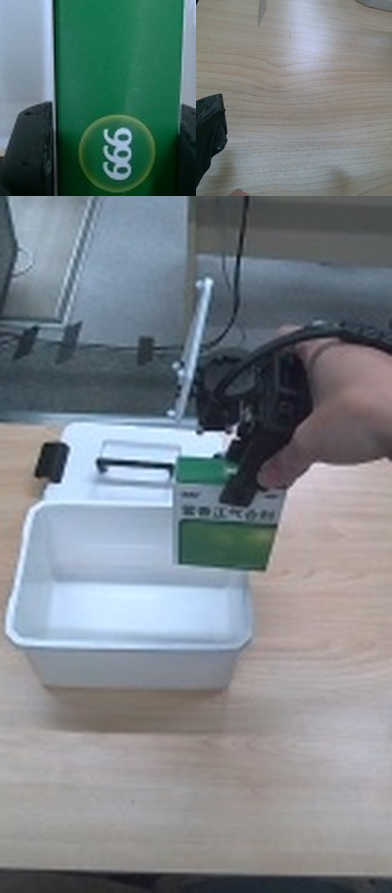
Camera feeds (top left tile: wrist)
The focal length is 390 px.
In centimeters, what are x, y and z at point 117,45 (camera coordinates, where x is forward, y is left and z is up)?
(8.4, -0.4, 1.1)

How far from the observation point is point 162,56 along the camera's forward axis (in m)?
0.084

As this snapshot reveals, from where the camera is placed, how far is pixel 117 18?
8.3 centimetres

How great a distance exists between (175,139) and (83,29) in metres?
0.031

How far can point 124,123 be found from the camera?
0.280 ft

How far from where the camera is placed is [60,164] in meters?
0.086

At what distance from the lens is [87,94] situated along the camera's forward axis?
0.085m

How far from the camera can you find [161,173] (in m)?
0.087

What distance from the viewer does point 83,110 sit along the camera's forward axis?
85mm

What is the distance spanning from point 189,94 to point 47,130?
0.192 m

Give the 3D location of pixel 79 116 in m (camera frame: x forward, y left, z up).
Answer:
(0.085, 0.004, -0.004)

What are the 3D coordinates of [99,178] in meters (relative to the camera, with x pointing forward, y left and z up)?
(0.086, 0.000, -0.018)

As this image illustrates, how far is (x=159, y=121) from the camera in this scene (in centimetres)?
8.6

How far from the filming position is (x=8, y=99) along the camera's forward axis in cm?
35.9
